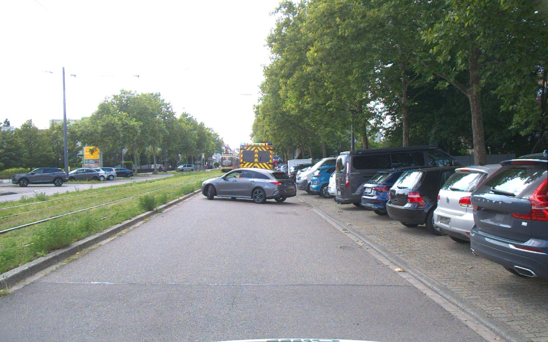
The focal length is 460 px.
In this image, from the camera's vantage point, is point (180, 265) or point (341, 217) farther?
point (341, 217)

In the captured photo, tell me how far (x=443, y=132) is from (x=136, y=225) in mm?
20419

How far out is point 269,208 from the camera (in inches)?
673

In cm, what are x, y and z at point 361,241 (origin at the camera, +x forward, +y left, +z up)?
(994, -179, -151)

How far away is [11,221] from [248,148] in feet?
58.4

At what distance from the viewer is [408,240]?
960cm

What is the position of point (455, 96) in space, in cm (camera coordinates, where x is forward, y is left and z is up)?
(2706, -1040, 402)

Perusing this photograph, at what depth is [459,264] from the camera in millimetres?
7225

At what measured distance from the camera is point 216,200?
20.5 meters

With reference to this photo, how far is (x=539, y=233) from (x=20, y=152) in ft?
170

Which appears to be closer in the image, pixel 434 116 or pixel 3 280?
pixel 3 280

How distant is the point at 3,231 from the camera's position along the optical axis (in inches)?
428

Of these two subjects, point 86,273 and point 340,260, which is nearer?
point 86,273

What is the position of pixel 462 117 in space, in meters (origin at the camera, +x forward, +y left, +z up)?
(27.00, -10.78, 2.84)

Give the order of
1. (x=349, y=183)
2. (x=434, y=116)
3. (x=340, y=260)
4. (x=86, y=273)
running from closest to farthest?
(x=86, y=273), (x=340, y=260), (x=349, y=183), (x=434, y=116)

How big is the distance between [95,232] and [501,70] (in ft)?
45.6

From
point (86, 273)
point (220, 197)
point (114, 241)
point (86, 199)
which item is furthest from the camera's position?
point (220, 197)

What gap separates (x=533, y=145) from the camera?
25.9m

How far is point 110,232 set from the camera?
32.5 ft

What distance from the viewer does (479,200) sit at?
596 cm

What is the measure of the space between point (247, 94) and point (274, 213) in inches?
1320

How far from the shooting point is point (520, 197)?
513 cm

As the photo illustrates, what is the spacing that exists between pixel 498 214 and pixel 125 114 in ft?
195
